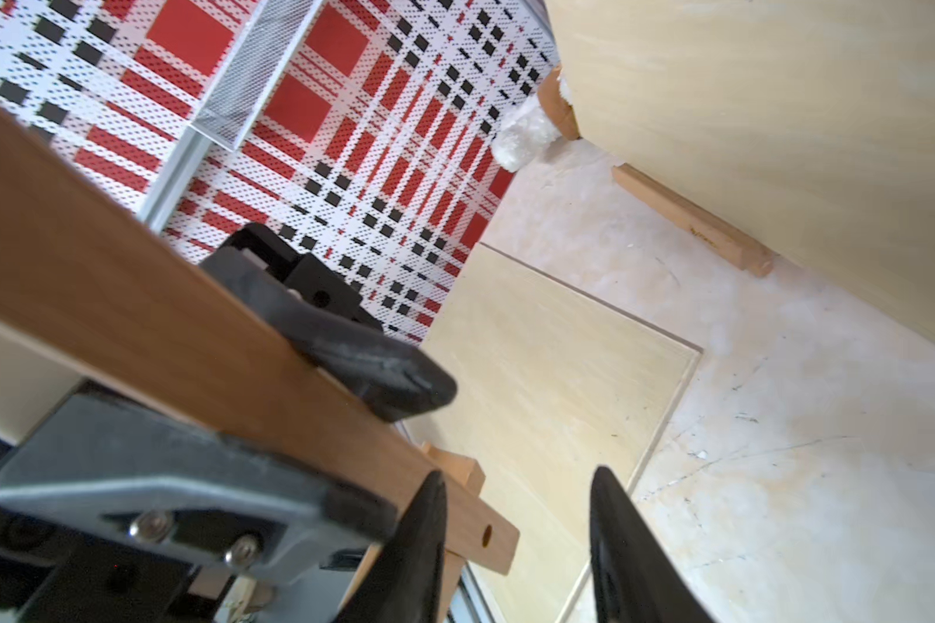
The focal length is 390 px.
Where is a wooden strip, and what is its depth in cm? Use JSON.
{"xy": [725, 239], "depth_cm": 31.7}
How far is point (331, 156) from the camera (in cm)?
63.0
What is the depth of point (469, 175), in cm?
76.4
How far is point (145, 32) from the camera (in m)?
0.483
